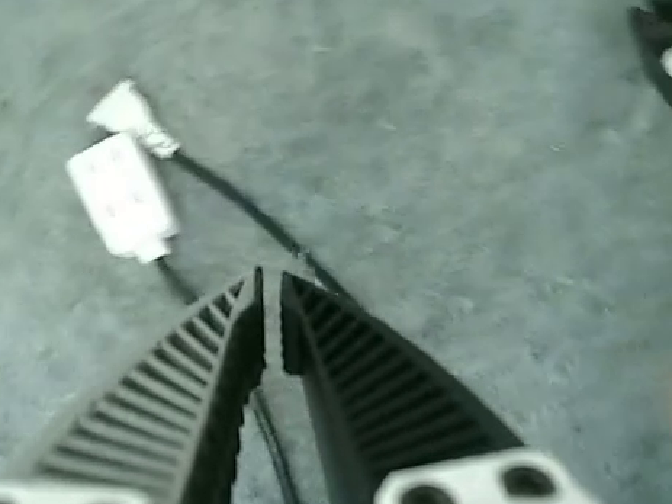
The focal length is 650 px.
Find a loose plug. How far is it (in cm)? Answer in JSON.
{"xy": [129, 109], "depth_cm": 30.9}
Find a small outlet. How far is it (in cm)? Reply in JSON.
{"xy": [124, 198], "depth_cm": 28.1}
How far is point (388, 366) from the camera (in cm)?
10.0
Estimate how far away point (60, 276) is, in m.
0.29
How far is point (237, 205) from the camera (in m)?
0.30
